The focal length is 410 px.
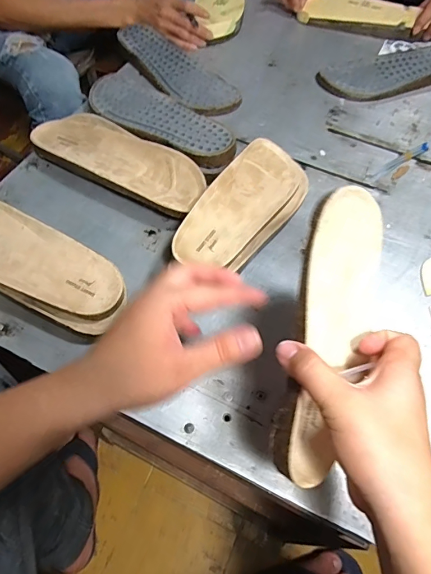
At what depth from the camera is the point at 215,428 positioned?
434mm

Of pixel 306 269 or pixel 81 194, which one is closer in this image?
pixel 306 269

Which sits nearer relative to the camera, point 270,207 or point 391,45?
point 270,207

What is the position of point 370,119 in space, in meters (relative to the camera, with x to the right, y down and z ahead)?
(0.266, -0.289, 0.701)

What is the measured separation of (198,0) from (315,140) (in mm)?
439

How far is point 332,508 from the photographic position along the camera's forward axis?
0.396 m

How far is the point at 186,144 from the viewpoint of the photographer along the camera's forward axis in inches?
23.48

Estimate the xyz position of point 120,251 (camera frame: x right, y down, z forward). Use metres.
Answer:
(-0.127, -0.048, 0.547)

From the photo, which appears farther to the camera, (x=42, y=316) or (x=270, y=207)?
(x=270, y=207)

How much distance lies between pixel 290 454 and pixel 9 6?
35.53 inches

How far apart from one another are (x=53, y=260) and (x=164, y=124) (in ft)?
0.916

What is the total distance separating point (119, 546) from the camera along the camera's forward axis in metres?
0.763

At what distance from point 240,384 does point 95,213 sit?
0.319 m

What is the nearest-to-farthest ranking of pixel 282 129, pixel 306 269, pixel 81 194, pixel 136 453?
pixel 306 269, pixel 81 194, pixel 282 129, pixel 136 453

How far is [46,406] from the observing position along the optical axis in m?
0.294

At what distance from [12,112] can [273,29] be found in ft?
2.649

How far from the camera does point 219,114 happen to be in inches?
27.19

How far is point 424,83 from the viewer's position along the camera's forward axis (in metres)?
0.737

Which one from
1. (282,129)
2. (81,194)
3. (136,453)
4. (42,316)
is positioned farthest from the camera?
(136,453)

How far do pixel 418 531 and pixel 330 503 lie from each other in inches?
6.48

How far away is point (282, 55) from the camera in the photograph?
0.787 metres

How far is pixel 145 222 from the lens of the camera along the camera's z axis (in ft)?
1.878

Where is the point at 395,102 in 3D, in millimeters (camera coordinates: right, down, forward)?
(317, -325, 719)
